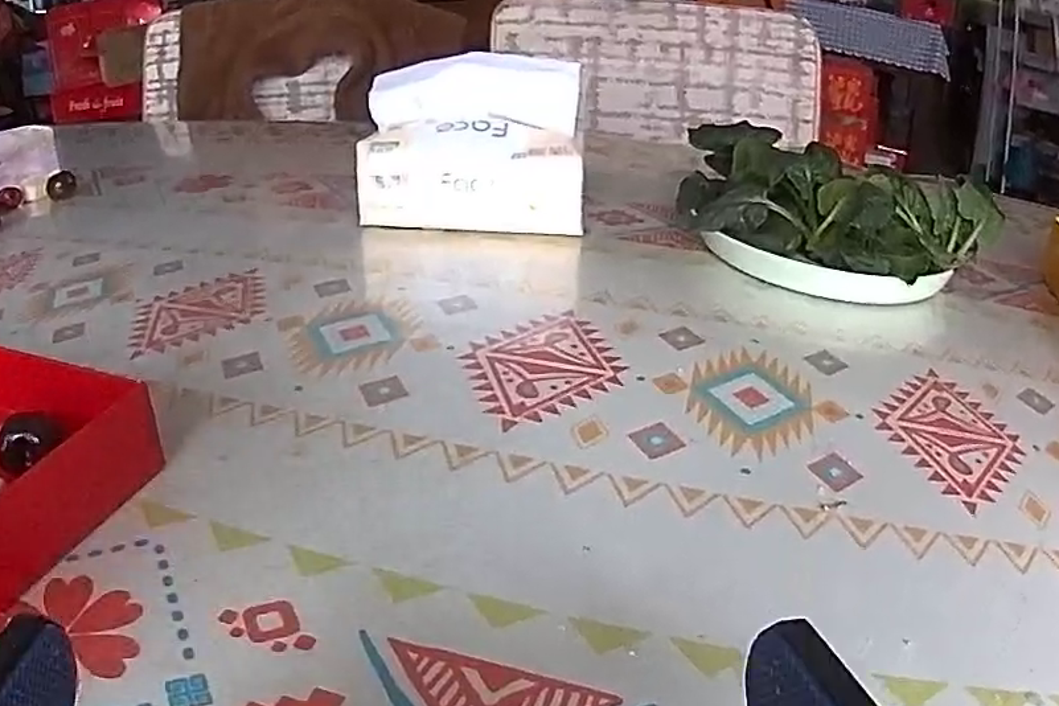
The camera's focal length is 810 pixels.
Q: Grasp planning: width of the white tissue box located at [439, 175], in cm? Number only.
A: 7.0
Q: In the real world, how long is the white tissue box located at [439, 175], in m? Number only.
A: 0.137
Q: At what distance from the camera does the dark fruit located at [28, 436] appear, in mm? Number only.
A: 282
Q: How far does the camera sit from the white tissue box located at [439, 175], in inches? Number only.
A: 18.9
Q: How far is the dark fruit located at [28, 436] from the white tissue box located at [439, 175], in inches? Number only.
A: 11.6
